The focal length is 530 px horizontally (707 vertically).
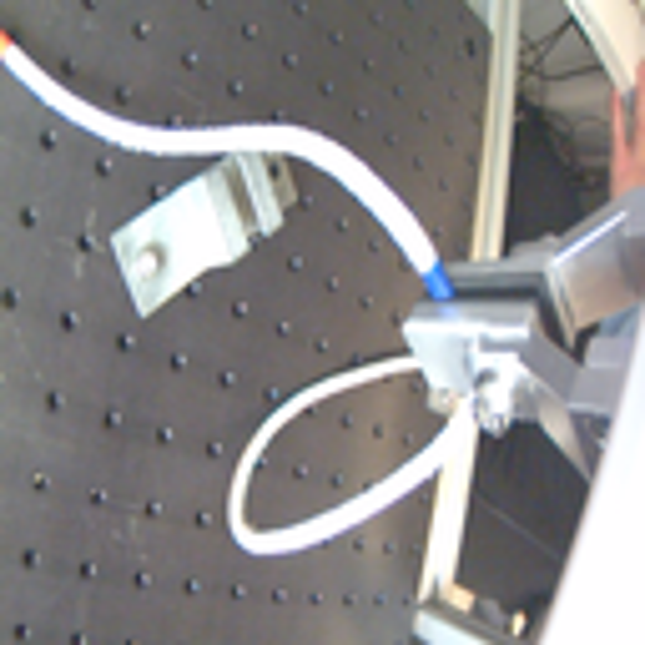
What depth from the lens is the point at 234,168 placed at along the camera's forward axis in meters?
0.24

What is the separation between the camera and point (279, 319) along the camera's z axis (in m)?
0.26

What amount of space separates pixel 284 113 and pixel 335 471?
0.14 metres

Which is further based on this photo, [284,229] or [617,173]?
[617,173]

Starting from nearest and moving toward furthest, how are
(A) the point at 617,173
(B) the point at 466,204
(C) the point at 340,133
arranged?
1. (C) the point at 340,133
2. (B) the point at 466,204
3. (A) the point at 617,173

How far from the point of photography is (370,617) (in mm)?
301

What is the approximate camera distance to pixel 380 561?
304mm

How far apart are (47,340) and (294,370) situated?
0.12 metres

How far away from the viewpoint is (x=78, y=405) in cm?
20.0

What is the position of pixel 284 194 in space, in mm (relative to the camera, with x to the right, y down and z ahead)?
(-16, -47, 255)

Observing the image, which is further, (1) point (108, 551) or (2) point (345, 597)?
(2) point (345, 597)

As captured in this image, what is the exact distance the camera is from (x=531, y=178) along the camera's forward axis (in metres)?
0.73

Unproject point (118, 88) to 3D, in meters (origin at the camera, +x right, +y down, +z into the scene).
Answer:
(-0.085, -0.075, 0.208)

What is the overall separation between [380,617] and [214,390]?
0.16 m

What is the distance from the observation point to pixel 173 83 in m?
0.22

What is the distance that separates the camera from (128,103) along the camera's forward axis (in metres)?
0.21

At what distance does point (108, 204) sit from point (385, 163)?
16.1cm

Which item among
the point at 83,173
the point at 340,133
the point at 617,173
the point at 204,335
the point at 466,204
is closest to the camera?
the point at 83,173

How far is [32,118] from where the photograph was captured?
0.610ft

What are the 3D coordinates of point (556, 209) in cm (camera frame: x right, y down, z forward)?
(35.8, -12.6, 73.4)

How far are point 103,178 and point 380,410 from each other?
7.02 inches

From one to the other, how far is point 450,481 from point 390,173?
161mm

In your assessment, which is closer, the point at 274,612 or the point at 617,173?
the point at 274,612
